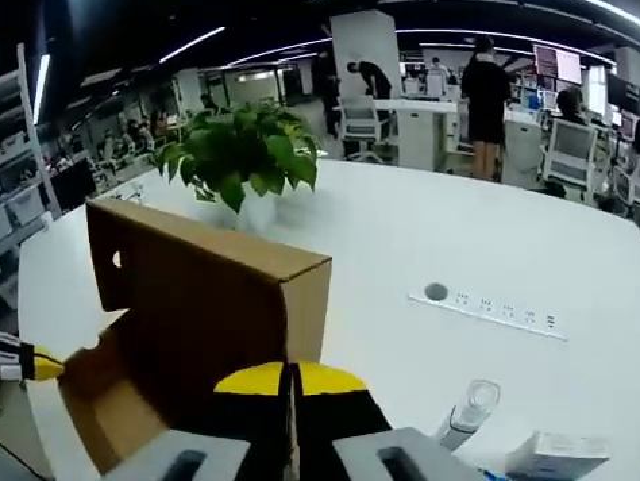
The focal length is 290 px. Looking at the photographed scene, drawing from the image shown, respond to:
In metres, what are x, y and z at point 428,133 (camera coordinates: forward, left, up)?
(2.673, -1.156, 1.106)

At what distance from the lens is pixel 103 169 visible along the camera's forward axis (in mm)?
4262

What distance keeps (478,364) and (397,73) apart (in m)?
5.671

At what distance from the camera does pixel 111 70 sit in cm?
403.8

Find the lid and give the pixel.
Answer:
(215,304)

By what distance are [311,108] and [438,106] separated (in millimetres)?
3162

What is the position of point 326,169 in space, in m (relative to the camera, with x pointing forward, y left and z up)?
(1.016, -0.025, 0.258)

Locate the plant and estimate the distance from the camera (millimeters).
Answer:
(242, 156), 542 millimeters

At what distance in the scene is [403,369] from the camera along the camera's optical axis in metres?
0.321

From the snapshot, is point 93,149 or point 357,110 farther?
point 93,149

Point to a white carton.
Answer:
[552, 456]

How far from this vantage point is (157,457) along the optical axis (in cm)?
4.4

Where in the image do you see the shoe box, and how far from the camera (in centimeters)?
[127,392], 28.8 centimeters

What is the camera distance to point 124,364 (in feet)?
1.011

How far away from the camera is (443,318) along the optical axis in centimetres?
38.4

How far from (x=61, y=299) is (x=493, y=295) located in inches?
36.33

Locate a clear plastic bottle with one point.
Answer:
(467, 412)

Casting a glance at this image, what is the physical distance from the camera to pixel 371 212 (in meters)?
0.686

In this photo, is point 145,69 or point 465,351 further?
point 145,69

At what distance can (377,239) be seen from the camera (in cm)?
58.1

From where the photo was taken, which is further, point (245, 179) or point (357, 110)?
point (357, 110)

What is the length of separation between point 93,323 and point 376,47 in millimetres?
5774

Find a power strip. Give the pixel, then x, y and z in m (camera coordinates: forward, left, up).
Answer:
(485,310), at (0.380, -0.260, -0.107)
